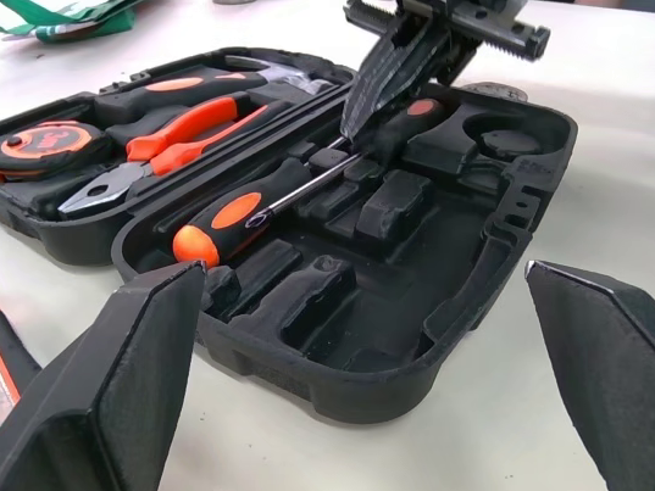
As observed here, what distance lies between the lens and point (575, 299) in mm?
86

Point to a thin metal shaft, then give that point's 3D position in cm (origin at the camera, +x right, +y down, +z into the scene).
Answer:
(315, 183), at (-0.6, -2.9, 23.1)

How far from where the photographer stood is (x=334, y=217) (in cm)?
22.4

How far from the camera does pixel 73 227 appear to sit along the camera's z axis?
0.666 feet

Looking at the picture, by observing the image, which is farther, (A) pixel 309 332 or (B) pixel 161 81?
(B) pixel 161 81

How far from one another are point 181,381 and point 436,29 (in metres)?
0.217

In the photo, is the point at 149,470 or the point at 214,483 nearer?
the point at 149,470

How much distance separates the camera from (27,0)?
1.470 feet

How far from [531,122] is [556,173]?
0.235ft

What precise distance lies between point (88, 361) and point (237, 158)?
19.1 centimetres

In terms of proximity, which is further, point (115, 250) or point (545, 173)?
point (545, 173)

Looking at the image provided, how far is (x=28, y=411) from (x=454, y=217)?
204 mm

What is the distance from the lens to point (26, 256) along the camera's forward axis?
0.731 feet

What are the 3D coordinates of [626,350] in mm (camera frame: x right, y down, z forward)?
(44, 16, 71)

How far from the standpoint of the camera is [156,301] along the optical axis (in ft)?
0.252

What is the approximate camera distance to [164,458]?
0.078 m

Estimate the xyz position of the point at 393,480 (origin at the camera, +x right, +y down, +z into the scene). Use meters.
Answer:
(0.019, 0.067, 0.137)

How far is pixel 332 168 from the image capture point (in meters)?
0.241
